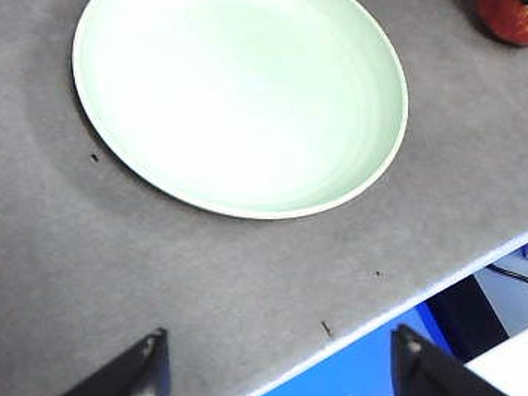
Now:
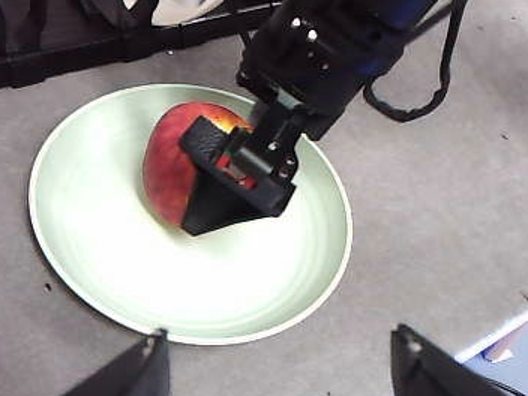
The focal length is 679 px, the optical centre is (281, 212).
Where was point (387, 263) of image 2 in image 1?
[442, 145]
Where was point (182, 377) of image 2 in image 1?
[230, 251]
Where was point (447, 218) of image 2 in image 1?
[508, 100]
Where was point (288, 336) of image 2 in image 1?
[338, 215]
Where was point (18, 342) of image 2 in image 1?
[66, 211]
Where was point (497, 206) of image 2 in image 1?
out of view
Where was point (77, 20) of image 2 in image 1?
out of view
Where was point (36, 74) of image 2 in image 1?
out of view
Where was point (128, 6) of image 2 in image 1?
out of view
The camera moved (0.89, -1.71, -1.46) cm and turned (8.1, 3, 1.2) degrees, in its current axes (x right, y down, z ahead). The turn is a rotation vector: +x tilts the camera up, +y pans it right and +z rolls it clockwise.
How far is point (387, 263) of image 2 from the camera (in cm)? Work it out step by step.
Match in image 1: (442, 145)
Lens distortion: small
Without the rotation = (442, 145) rotated by (-8.1, -3, -1.2) degrees = (404, 239)
Shift in y = 239 - 263 = -24 px
Pixels from centre = 239 - 212 = 27 px
Depth = (focal length * move down - pixels from centre * move ahead) / shift = (679 * (-1.71) - 27 * (-1.46)) / (-24) = (-1161.09 - (-39.42)) / (-24) = -1121.67 / (-24) = 46.7 cm
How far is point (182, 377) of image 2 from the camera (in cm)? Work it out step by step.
Match in image 1: (230, 251)
Lens distortion: small
Without the rotation = (230, 251) rotated by (-8.1, -3, -1.2) degrees = (195, 351)
Shift in y = 351 - 377 = -26 px
Pixels from centre = 351 - 212 = 139 px
Depth = (focal length * move down - pixels from centre * move ahead) / shift = (679 * (-1.71) - 139 * (-1.46)) / (-26) = (-1161.09 - (-202.94)) / (-26) = -958.15 / (-26) = 36.9 cm
